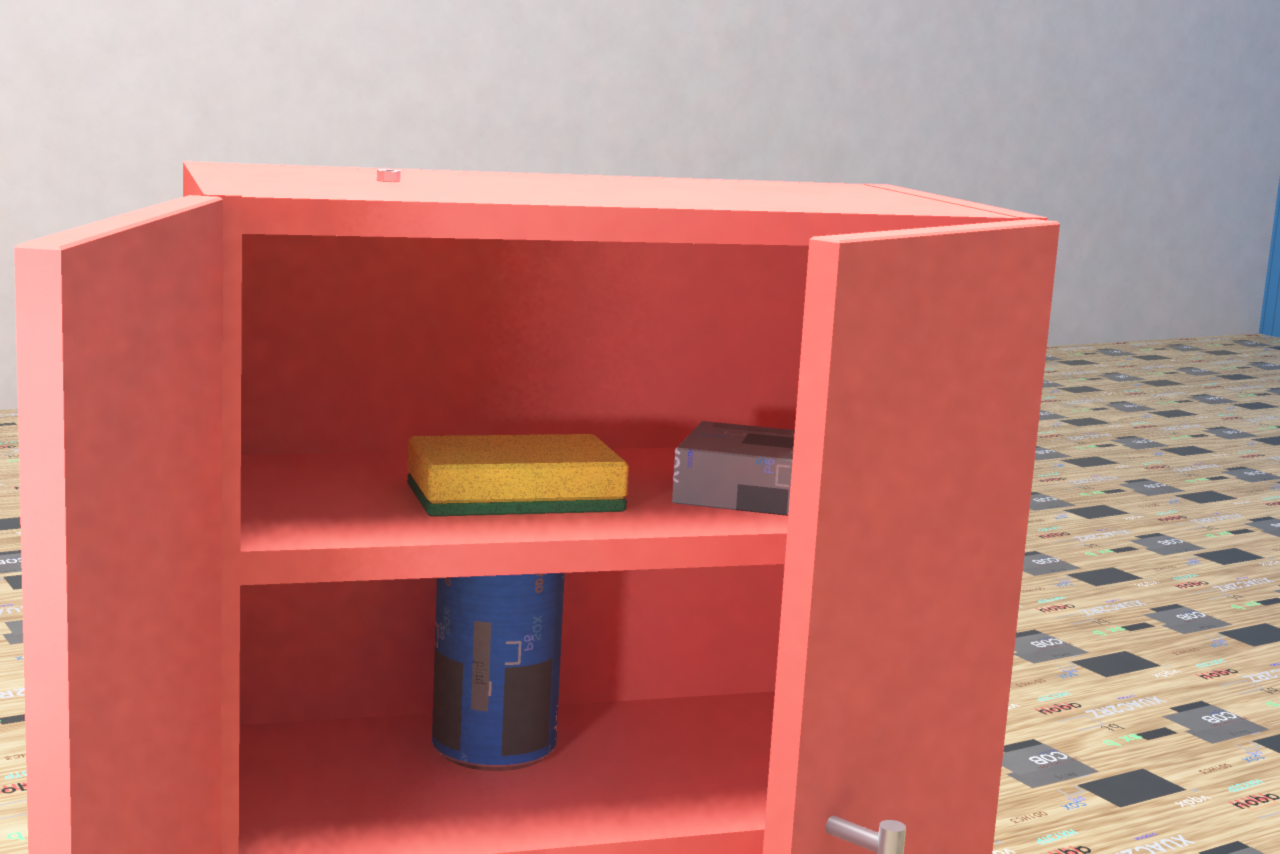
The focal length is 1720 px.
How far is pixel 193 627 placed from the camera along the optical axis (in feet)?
2.254

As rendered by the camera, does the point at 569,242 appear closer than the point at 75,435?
No

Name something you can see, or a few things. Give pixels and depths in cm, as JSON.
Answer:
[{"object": "sponge", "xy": [516, 474], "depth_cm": 80.4}]

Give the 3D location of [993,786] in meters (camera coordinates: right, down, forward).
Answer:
(0.175, 0.178, 0.850)

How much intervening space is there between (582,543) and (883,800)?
0.176m

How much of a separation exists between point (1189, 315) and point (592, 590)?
400.5cm

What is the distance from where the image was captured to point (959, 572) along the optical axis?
30.78 inches

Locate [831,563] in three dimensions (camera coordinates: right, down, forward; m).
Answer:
(0.078, 0.055, 0.695)

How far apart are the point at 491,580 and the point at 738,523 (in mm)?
132

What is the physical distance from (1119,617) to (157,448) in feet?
5.903

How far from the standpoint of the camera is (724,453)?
32.86 inches

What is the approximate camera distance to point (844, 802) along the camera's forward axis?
0.739 metres

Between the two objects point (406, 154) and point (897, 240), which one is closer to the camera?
point (897, 240)

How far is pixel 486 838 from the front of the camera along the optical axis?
0.810 metres

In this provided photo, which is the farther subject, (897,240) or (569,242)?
(569,242)

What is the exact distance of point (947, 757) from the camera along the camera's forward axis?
0.806 meters

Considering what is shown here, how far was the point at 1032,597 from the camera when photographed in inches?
89.92

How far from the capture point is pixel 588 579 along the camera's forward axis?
0.967 metres
